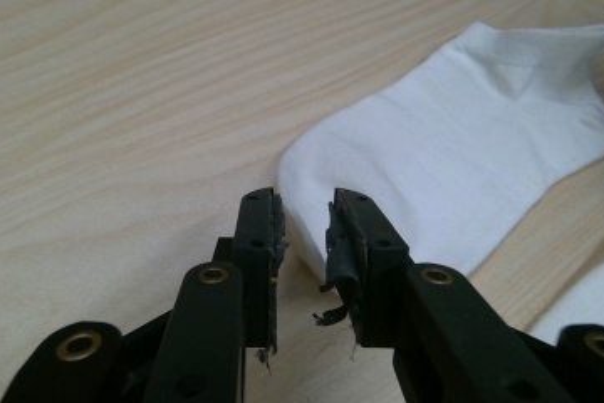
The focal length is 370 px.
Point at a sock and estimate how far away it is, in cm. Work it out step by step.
Position in the image: (462, 160)
Edges: (412, 71), (511, 227)
Apparent size = sqrt((511 - 412)^2 + (227 - 71)^2) = 185 px
True size: about 8.5 cm
Depth = focal length * true size / apparent size = 370 * 8.5 / 185 = 17.0 cm
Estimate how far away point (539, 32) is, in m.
0.173
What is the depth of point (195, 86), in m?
0.160
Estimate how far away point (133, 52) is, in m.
0.164
